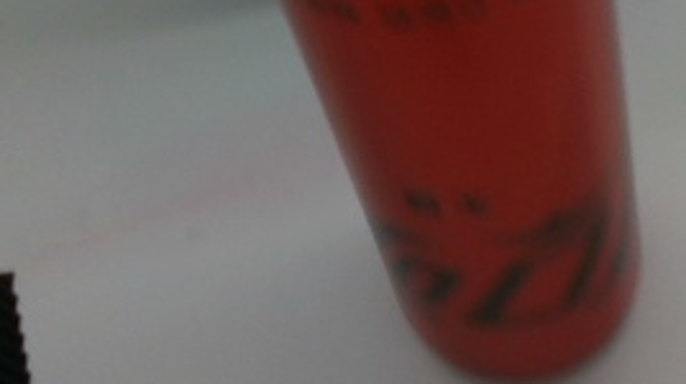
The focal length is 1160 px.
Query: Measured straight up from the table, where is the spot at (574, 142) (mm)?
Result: 73 mm
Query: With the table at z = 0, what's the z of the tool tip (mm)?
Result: 130 mm
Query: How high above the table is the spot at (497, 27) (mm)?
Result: 111 mm
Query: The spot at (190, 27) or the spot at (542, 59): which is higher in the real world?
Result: the spot at (542, 59)
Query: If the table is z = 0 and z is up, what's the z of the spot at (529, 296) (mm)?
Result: 35 mm
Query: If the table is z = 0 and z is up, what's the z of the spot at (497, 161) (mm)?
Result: 79 mm
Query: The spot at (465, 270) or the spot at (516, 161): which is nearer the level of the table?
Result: the spot at (465, 270)
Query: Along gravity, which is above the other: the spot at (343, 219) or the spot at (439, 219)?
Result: the spot at (439, 219)
